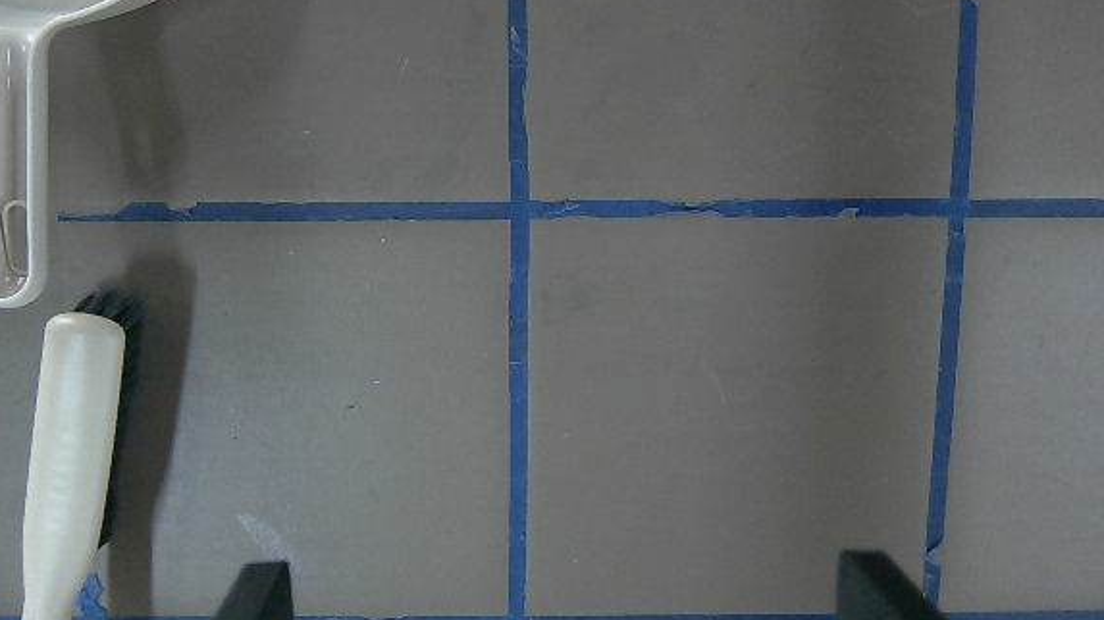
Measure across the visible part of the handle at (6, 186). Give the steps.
Physical size ≈ 12.4 cm
Edge pixels: (6, 33), (6, 307)
Size in the image = 307 - 33 = 274 px
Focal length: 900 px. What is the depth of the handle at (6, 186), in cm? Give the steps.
Depth = focal length * physical size / size in the image = 900 * 12.4 / 274 = 40.7 cm
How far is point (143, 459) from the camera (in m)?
0.504
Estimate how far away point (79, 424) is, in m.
0.445
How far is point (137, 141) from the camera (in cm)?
48.1
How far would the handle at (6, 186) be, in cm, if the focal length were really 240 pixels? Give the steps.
Depth = focal length * physical size / size in the image = 240 * 12.4 / 274 = 10.9 cm
